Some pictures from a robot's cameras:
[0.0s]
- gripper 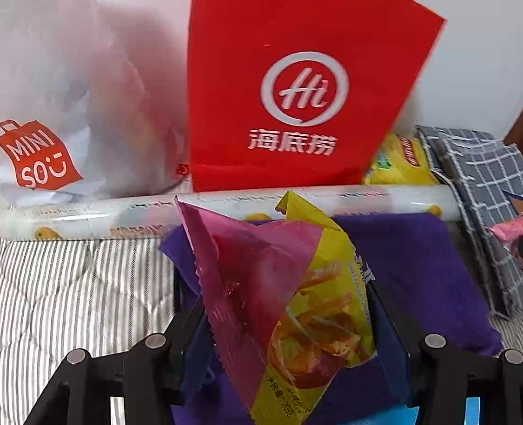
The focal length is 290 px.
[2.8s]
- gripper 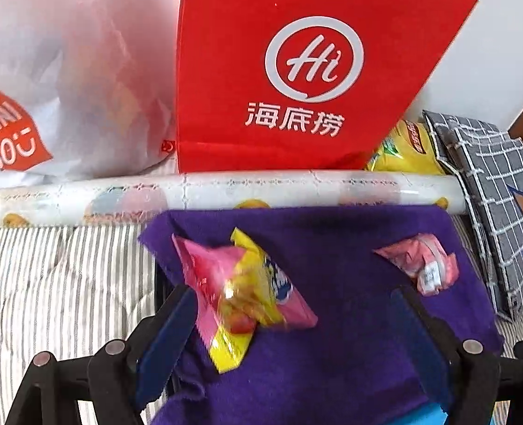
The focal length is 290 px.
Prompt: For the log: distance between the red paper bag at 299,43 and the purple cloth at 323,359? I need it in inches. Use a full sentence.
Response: Between the red paper bag at 299,43 and the purple cloth at 323,359, the distance is 10.3 inches.

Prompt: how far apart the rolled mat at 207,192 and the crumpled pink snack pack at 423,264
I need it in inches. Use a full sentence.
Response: Going straight from the rolled mat at 207,192 to the crumpled pink snack pack at 423,264 covers 8.5 inches.

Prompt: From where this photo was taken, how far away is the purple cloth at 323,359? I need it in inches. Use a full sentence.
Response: Seen from the camera, the purple cloth at 323,359 lies at a depth of 8.6 inches.

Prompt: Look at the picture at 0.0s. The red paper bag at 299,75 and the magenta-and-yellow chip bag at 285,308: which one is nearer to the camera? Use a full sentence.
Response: Between the magenta-and-yellow chip bag at 285,308 and the red paper bag at 299,75, the nearer to the camera turns out to be the magenta-and-yellow chip bag.

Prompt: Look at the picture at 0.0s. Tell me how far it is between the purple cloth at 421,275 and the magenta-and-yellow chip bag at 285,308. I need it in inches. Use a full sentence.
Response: The purple cloth at 421,275 and the magenta-and-yellow chip bag at 285,308 are 11.4 inches apart.

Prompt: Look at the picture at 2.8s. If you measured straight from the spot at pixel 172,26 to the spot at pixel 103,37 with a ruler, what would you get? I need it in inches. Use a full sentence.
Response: A string stretched from the spot at pixel 172,26 to the spot at pixel 103,37 would measure 3.6 inches.

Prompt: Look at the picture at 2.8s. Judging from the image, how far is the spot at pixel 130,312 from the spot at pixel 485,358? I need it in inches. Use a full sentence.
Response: Measured in 3D, the distance from the spot at pixel 130,312 to the spot at pixel 485,358 is 9.6 inches.

